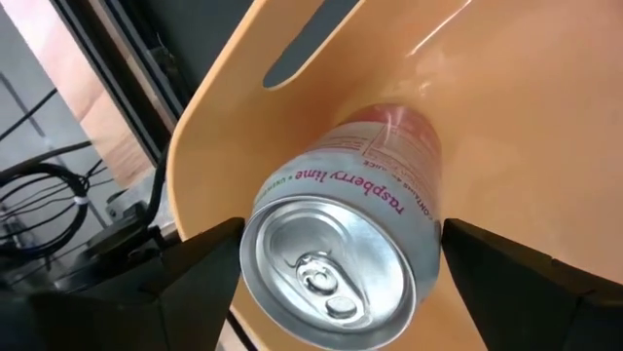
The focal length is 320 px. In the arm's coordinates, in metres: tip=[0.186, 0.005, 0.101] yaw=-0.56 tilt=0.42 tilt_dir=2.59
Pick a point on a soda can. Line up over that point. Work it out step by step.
Soda can: pixel (341, 249)
Where the gripper would land: (343, 233)
Gap right in the image ~ 0.005 m
Gap up in the image ~ 0.005 m (measured in the arm's xy plane; from this camera angle, the point appears below the landing spot)
Image right, in the arm's axes = (cos(yaw), sin(yaw)) = (cos(-0.56), sin(-0.56)) = (0.847, -0.531)
Image up, in the arm's axes = (-sin(yaw), cos(yaw)) = (0.531, 0.847)
Move = gap right * image right + gap up * image up = 0.005 * (0.847, -0.531) + 0.005 * (0.531, 0.847) = (0.007, 0.002) m
Goal = tip + move = (0.186, 0.005) + (0.007, 0.002) = (0.193, 0.007) m
Distance to move = sqrt(0.007**2 + 0.002**2) = 0.007 m
Lined up already (within 0.02 m)? 0.007 < 0.02, so yes
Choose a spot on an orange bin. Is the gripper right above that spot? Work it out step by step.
Orange bin: pixel (504, 66)
Where the gripper would land: (343, 233)
Gap right in the image ~ 0.051 m
Gap up in the image ~ 0.053 m
Image right, in the arm's axes = (cos(yaw), sin(yaw)) = (cos(-0.56), sin(-0.56)) = (0.847, -0.531)
Image up, in the arm's axes = (-sin(yaw), cos(yaw)) = (0.531, 0.847)
Move = gap right * image right + gap up * image up = 0.051 * (0.847, -0.531) + 0.053 * (0.531, 0.847) = (0.071, 0.018) m
Goal = tip + move = (0.186, 0.005) + (0.071, 0.018) = (0.257, 0.023) m
Distance to move = sqrt(0.071**2 + 0.018**2) = 0.073 m
Lined up (within 0.02 m)? 0.073 >= 0.02, so no
